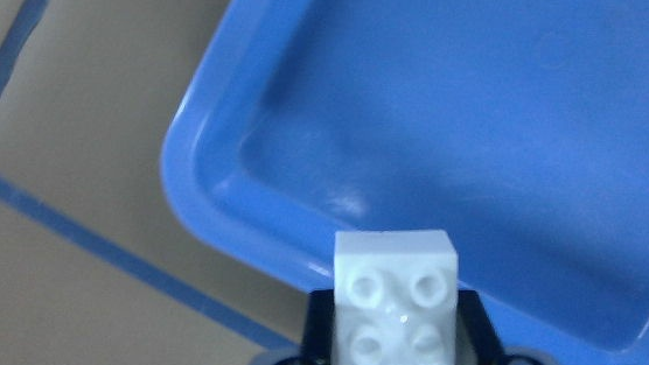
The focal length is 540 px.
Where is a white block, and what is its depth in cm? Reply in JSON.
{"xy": [396, 278], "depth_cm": 14.2}
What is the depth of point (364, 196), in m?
0.24
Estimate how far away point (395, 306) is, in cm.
14.2
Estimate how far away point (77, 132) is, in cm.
23.7
